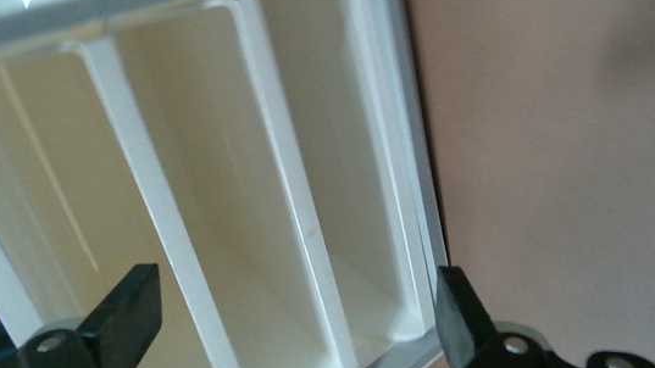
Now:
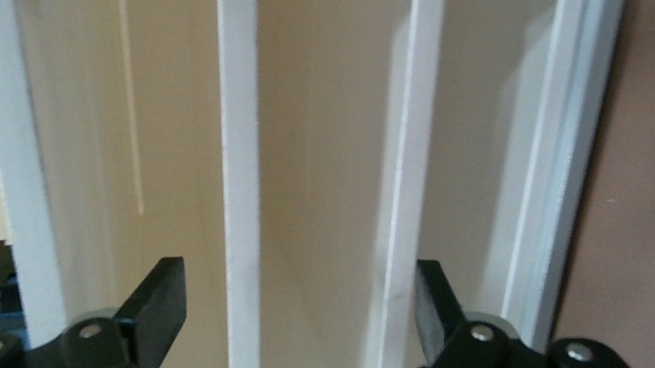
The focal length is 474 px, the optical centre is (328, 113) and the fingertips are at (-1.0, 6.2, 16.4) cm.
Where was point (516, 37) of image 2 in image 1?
[334, 9]
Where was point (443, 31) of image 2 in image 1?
[270, 25]
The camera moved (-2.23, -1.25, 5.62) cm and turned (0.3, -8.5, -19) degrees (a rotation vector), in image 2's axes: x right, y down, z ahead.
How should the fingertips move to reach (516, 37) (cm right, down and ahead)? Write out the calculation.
Same point in image 1: (334, 9)
Lens distortion: small
Corrected for the turn = (334, 9) rotated by (-0.3, 8.5, 19) degrees = (438, 29)
Disparity in x = 438 − 516 = -78 px
Pixels from centre = 438 − 328 = 110 px
Depth = (focal length × move right − pixels from centre × move ahead) ÷ disparity = (474 × (-2.23) − 110 × 5.62) ÷ (-78) = (-1057.02 − 618.2) ÷ (-78) = -1675.22 ÷ (-78) = 21.5 cm
Right of the camera = (x − centre x) × depth ÷ focal length = (516 − 328) × 21.5 ÷ 474 = 8.5 cm
Down from the camera = (y − centre y) × depth ÷ focal length = (37 − 113) × 21.5 ÷ 474 = -3.4 cm
From the fingertips = (right, down, depth) − fingertips = (8.5, -3.4, 21.5) − (-1.0, 6.2, 16.4) = (9.5, -9.6, 5.1) cm
Between the fingers? no
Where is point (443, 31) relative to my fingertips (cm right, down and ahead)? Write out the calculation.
Same point in image 1: (270, 25)
Lens distortion: small
Corrected for the turn = (270, 25) rotated by (-0.3, 8.5, 19) degrees = (371, 25)
Disparity in x = 371 − 443 = -72 px
Pixels from centre = 371 − 328 = 43 px
Depth = (focal length × move right − pixels from centre × move ahead) ÷ disparity = (474 × (-2.23) − 43 × 5.62) ÷ (-72) = (-1057.02 − 241.66) ÷ (-72) = -1298.68 ÷ (-72) = 18.0 cm
Right of the camera = (x − centre x) × depth ÷ focal length = (443 − 328) × 18.0 ÷ 474 = 4.4 cm
Down from the camera = (y − centre y) × depth ÷ focal length = (31 − 113) × 18.0 ÷ 474 = -3.1 cm
From the fingertips = (right, down, depth) − fingertips = (4.4, -3.1, 18.0) − (-1.0, 6.2, 16.4) = (5.4, -9.3, 1.6) cm
Between the fingers? no
